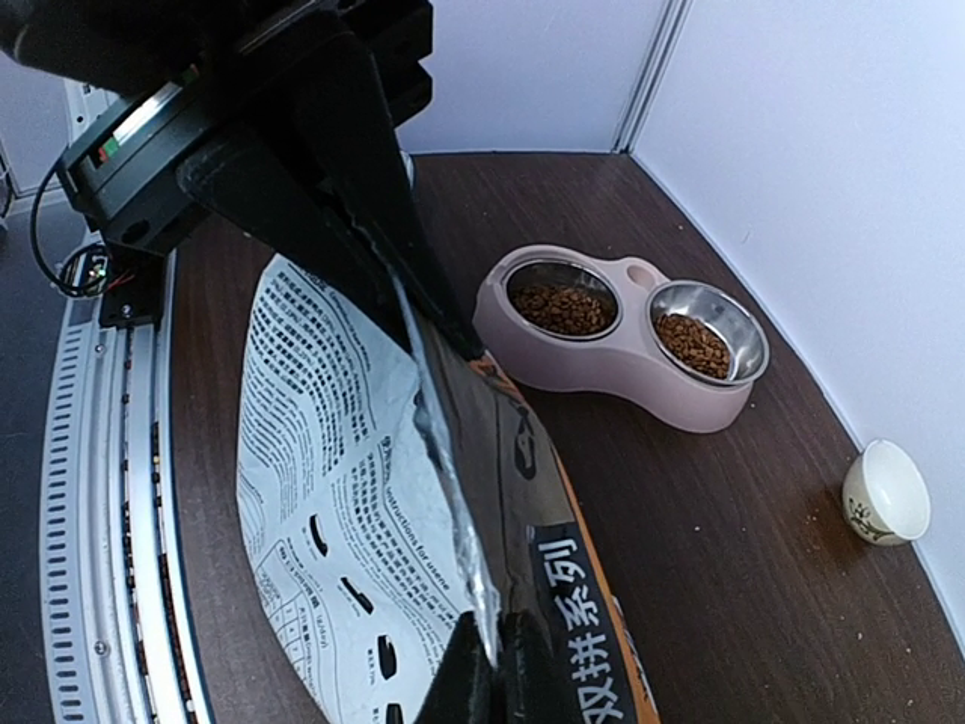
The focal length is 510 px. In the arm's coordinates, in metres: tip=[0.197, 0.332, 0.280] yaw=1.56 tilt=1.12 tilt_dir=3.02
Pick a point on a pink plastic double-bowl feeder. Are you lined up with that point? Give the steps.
Pink plastic double-bowl feeder: pixel (621, 361)
Where the gripper would land if lowered vertically: (414, 688)
Offset right in the picture ≈ 0.168 m
Offset up in the picture ≈ 0.275 m
Picture right, in the arm's axes = (cos(yaw), sin(yaw)) = (cos(1.56), sin(1.56)) = (0.011, 1.000)
Picture up, in the arm's axes = (-sin(yaw), cos(yaw)) = (-1.000, 0.011)
Move = offset right · picture right + offset up · picture up = 0.168 · (0.011, 1.000) + 0.275 · (-1.000, 0.011) = (-0.273, 0.171) m
Goal = tip + move = (0.197, 0.332) + (-0.273, 0.171) = (-0.076, 0.503) m
Distance to move = √((-0.273)² + 0.171²) = 0.322 m
Lined up (within 0.02 m)? 0.322 ≥ 0.02, so no
